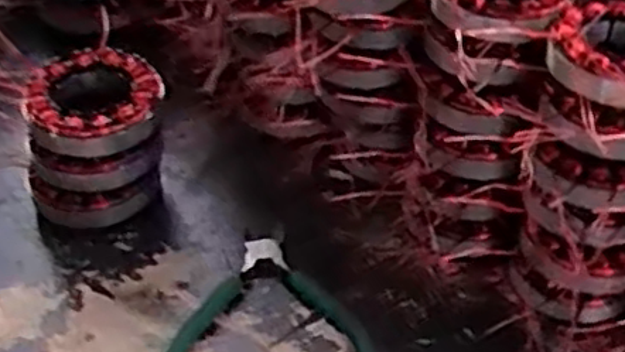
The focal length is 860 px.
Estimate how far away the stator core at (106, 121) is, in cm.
60.1
